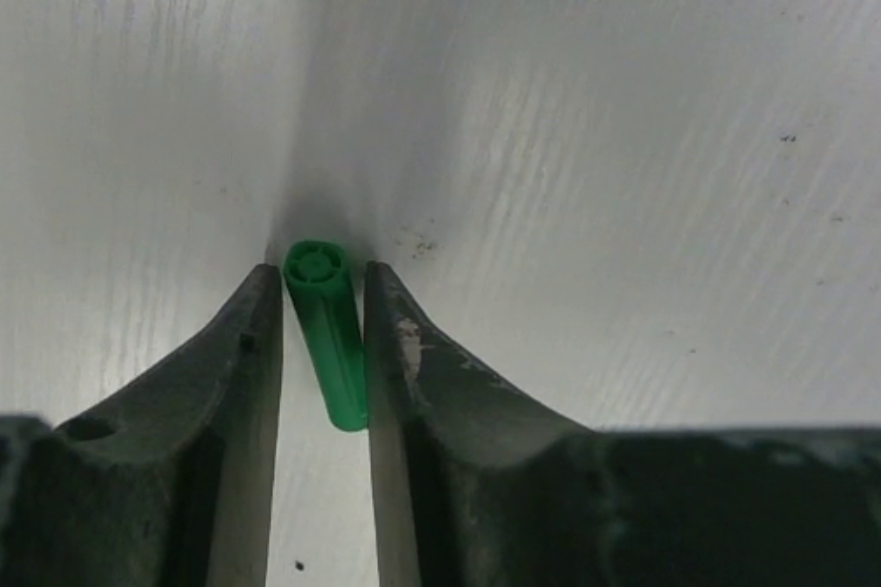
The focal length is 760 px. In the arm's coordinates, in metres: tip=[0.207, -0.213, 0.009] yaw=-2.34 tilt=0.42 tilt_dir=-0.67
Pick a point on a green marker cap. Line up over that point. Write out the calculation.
Green marker cap: pixel (329, 343)
Going straight down, the gripper lands at: (320, 281)
Offset right in the image ≈ 0.002 m
Offset up in the image ≈ -0.011 m
Image right, in the arm's axes = (cos(yaw), sin(yaw)) = (cos(-2.34), sin(-2.34)) = (-0.696, -0.718)
Image up, in the arm's axes = (-sin(yaw), cos(yaw)) = (0.718, -0.696)
Move = offset right × image right + offset up × image up = 0.002 × (-0.696, -0.718) + (-0.011) × (0.718, -0.696) = (-0.009, 0.006) m
Goal = tip + move = (0.207, -0.213) + (-0.009, 0.006) = (0.198, -0.207) m
Length of the move = √((-0.009)² + 0.006²) = 0.011 m
Lined up already (within 0.02 m)? 0.011 < 0.02, so yes
